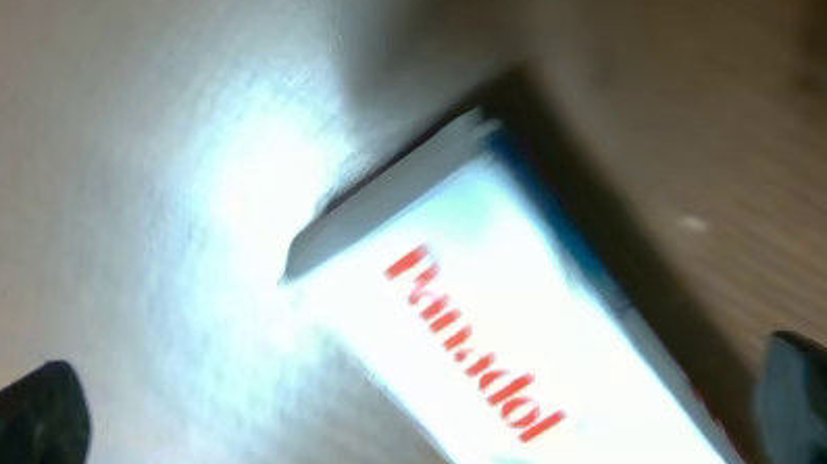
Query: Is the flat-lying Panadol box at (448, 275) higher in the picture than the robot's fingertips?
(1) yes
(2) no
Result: 1
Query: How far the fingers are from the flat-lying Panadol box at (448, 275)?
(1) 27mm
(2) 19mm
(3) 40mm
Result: 3
